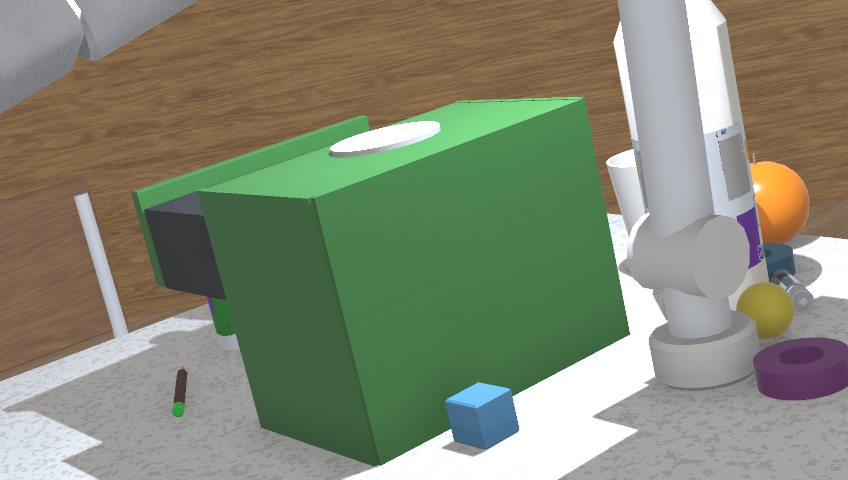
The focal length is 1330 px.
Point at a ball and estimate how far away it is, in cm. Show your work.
Pixel: (767, 308)
Opposite edges: (749, 286), (785, 330)
Span in the image = sqrt((785 - 749)**2 + (330 - 286)**2) = 57 px
Real span ~ 4.2 cm
Distance from the camera = focal length * real span / span in the image = 1330 * 4.2 / 57 = 98.0 cm
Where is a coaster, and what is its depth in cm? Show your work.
Pixel: (385, 139)
Opposite edges: (331, 152), (439, 125)
Span in the image = sqrt((439 - 331)**2 + (152 - 125)**2) = 111 px
Real span ~ 8.8 cm
Distance from the camera = focal length * real span / span in the image = 1330 * 8.8 / 111 = 105.4 cm
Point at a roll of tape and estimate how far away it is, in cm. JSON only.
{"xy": [802, 368], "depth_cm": 88.9}
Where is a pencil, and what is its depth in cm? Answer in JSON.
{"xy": [180, 393], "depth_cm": 116.1}
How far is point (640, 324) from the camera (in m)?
1.099
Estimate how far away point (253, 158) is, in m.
1.192
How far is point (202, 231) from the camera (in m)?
1.057
